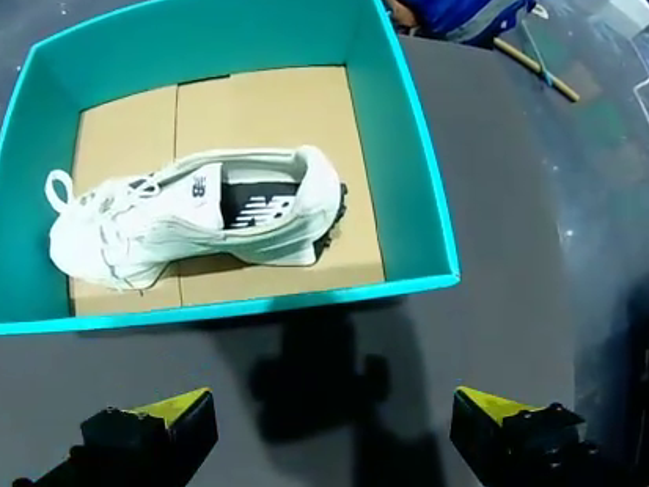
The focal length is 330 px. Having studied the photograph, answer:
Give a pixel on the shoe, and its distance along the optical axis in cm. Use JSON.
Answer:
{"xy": [194, 214], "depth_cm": 22.5}

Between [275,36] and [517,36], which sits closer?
[275,36]

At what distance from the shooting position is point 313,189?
222mm

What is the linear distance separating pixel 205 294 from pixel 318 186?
6.71 inches

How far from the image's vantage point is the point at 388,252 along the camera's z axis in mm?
319

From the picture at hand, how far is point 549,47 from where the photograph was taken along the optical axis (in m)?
1.657

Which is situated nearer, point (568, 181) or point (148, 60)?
point (148, 60)

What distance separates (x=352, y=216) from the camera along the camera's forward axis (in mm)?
347

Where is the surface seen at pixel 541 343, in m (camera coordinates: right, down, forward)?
(0.284, 0.124, 0.354)

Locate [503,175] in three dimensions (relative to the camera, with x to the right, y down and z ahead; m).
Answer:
(0.238, -0.097, 0.395)

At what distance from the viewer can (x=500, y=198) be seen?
38.6cm

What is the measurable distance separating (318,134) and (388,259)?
0.160 metres

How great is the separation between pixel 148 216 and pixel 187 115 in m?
0.178

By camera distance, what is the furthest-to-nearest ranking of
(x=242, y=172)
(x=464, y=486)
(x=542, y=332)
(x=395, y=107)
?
(x=542, y=332) → (x=464, y=486) → (x=242, y=172) → (x=395, y=107)

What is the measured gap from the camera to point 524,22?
1674 mm

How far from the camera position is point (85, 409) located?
0.271m

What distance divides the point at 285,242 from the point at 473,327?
9.35 inches

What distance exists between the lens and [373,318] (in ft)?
1.094
